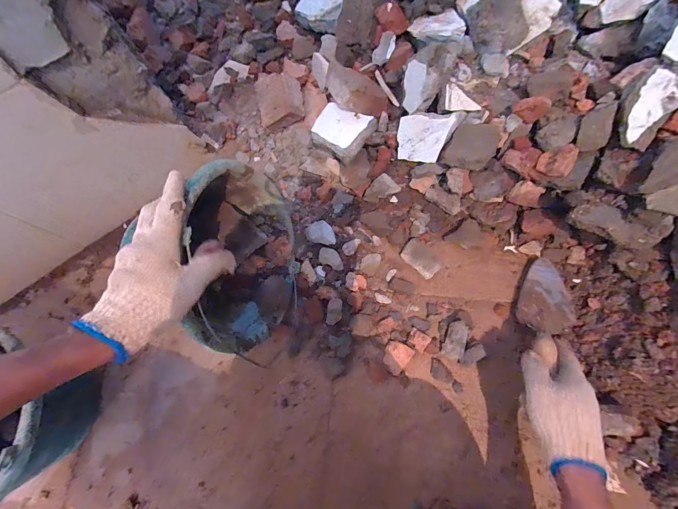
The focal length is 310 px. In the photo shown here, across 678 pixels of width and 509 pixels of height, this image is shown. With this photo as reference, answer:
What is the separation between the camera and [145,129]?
518 millimetres

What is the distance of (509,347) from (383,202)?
0.35 metres

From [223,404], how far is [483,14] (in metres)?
0.76

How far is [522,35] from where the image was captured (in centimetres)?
46.0

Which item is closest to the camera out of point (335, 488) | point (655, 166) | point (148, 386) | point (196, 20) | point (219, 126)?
point (655, 166)

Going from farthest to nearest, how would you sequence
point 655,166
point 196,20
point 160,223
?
point 196,20 > point 655,166 > point 160,223

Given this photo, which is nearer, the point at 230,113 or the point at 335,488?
the point at 335,488

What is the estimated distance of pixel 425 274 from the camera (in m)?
0.57

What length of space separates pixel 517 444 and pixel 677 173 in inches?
17.48

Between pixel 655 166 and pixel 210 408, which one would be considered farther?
pixel 210 408

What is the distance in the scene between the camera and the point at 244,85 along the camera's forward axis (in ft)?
2.26

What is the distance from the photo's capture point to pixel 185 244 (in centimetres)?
33.9

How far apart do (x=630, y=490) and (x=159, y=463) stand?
0.73 m

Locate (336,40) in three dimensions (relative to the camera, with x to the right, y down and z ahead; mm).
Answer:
(-6, -426, 611)

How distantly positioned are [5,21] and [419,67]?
1.643ft

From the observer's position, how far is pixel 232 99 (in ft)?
2.21

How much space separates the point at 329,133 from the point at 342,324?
342 mm

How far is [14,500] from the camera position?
466 millimetres

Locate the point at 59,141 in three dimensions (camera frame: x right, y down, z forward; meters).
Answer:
(-0.402, -0.163, 0.441)

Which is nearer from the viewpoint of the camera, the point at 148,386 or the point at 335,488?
the point at 335,488

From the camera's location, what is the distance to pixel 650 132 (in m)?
0.42

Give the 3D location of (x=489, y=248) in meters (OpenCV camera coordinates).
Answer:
(0.282, -0.011, 0.578)

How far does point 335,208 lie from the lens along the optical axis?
2.003 ft
